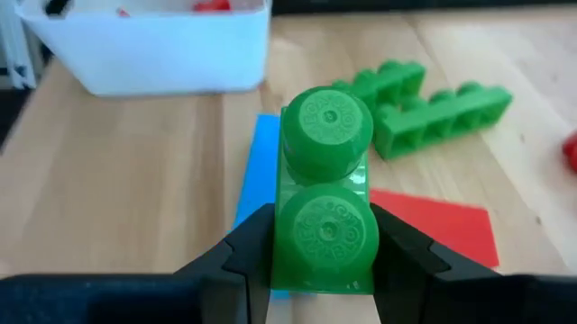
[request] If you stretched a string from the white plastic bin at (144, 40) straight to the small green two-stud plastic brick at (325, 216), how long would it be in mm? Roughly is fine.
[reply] 229 millimeters
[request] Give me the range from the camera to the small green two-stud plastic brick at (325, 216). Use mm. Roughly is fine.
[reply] 74 millimeters
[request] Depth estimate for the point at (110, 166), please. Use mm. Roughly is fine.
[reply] 238 millimeters
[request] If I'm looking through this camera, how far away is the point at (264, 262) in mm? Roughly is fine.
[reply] 79 millimeters
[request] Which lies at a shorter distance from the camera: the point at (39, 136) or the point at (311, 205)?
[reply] the point at (311, 205)
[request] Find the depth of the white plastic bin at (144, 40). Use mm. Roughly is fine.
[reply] 231 millimeters
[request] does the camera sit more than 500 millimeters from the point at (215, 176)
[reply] no
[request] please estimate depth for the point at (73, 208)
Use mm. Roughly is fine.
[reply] 215 millimeters
